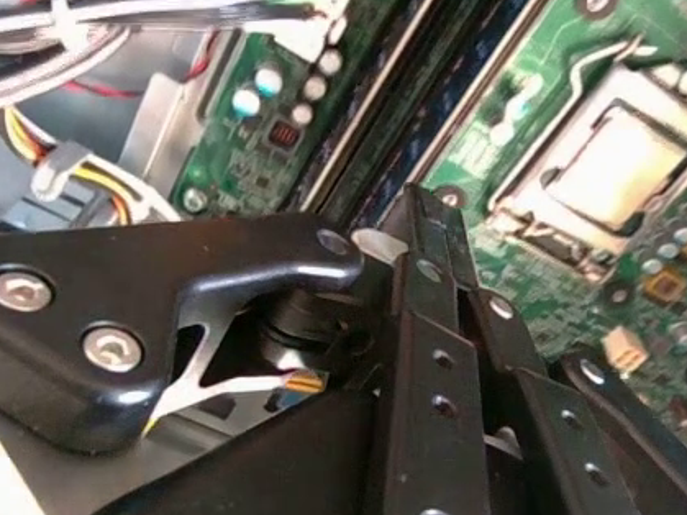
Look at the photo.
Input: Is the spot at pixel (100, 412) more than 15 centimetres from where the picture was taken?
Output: No
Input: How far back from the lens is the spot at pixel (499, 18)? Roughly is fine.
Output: Looks like 17 centimetres.
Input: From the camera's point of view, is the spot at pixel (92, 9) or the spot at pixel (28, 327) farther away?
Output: That would be the spot at pixel (92, 9).
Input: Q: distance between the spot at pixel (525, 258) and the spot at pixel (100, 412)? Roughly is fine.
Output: Roughly 18 centimetres.
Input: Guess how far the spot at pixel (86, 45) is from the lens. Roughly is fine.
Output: 14 centimetres or so.
